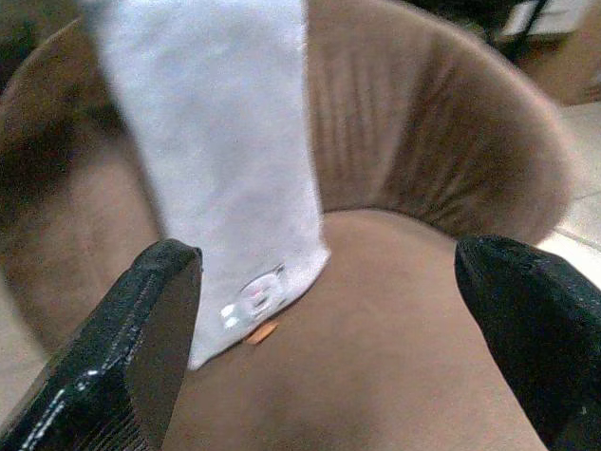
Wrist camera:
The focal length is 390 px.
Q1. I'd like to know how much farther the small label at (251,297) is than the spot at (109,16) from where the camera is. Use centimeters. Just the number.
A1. 16.6

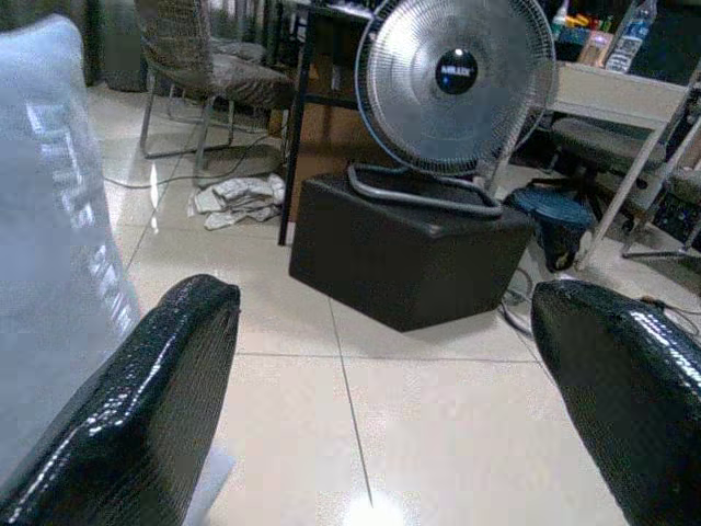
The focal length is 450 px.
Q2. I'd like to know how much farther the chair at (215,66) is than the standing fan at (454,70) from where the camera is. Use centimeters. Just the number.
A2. 48.1

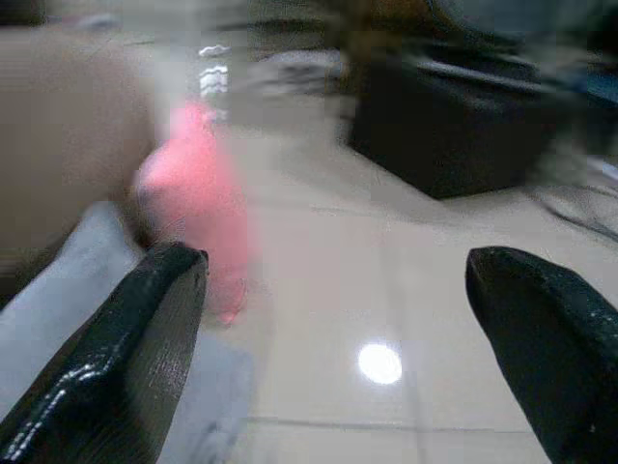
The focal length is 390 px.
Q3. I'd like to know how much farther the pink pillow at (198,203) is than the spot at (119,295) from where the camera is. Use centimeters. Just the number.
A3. 51.4

